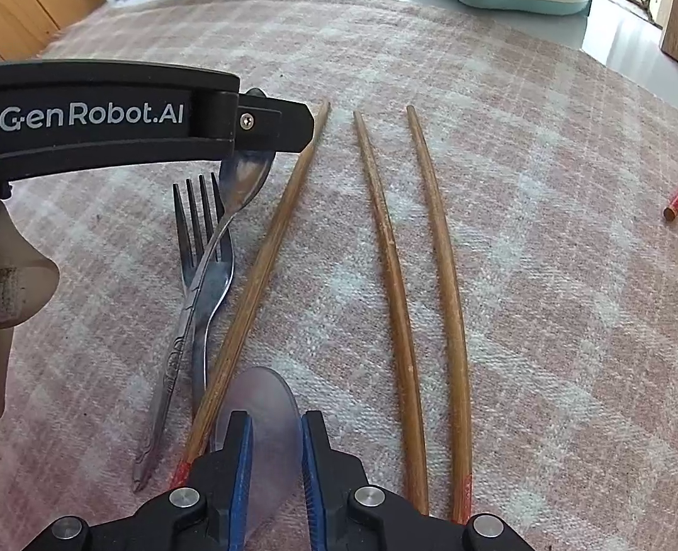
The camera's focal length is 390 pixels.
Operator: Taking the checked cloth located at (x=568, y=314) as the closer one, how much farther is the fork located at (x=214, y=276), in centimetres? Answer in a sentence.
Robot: With the checked cloth located at (x=568, y=314) set to zero depth, the fork located at (x=214, y=276) sits at 2.3 cm.
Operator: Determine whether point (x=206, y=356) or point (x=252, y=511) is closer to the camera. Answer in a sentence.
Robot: Out of point (x=206, y=356) and point (x=252, y=511), closest to the camera is point (x=252, y=511).
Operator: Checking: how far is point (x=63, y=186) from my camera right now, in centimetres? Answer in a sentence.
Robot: Point (x=63, y=186) has a depth from the camera of 19.8 cm.
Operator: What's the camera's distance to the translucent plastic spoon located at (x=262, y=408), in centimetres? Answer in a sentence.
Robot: In camera coordinates, the translucent plastic spoon located at (x=262, y=408) has a depth of 12.5 cm.
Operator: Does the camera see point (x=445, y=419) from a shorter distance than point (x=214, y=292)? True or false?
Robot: True.
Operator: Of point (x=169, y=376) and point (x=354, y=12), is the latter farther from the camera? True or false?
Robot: True.
